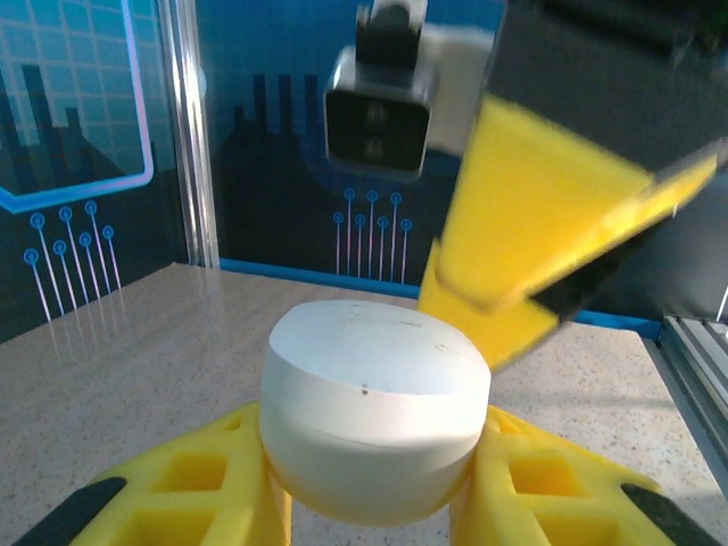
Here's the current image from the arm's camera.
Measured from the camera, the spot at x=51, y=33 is 51 cm away.
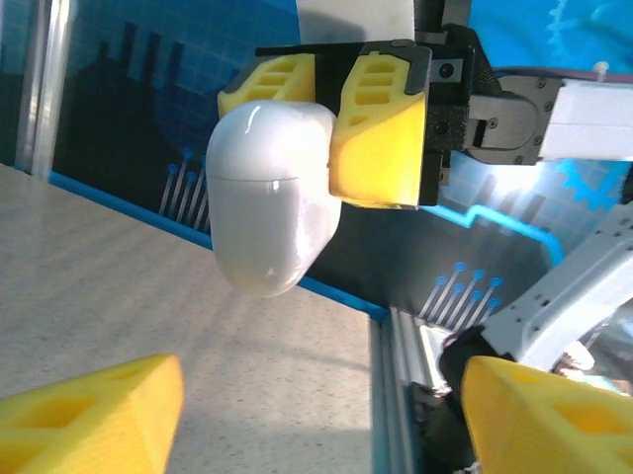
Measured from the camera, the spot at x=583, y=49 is 57 cm away.
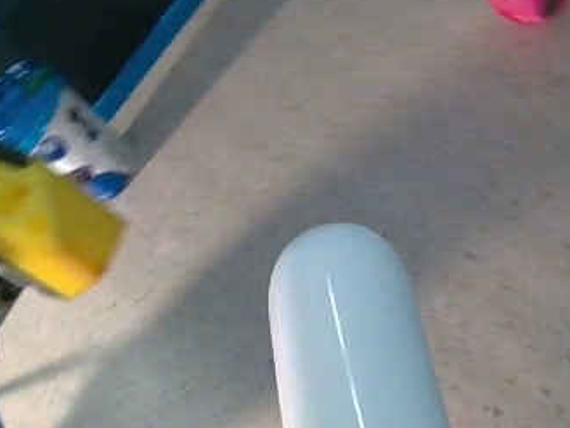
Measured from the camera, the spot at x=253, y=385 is 42 cm away.
